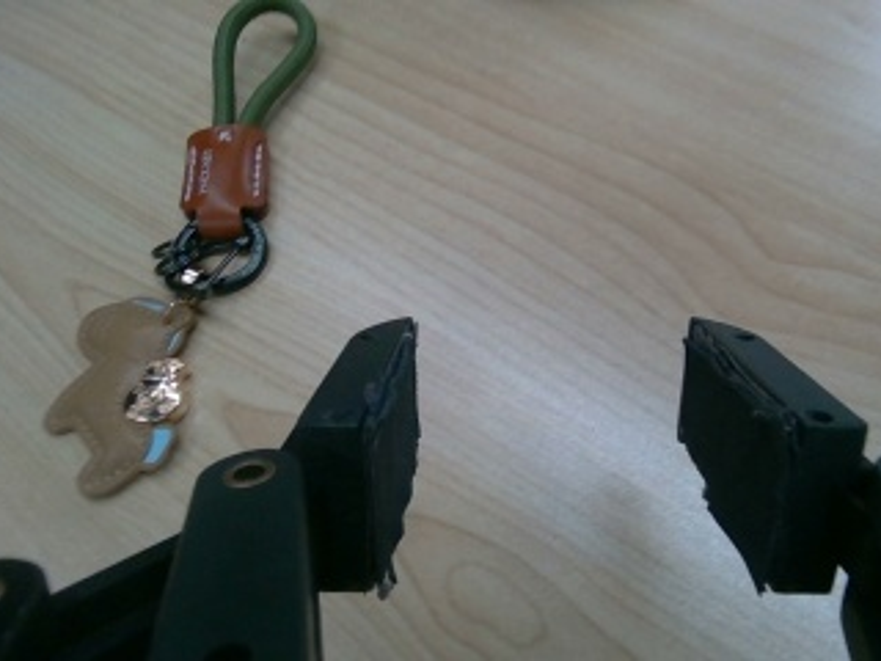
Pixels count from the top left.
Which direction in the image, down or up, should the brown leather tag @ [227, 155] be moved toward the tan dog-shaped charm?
down

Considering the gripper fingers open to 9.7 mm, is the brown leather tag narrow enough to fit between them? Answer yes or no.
no

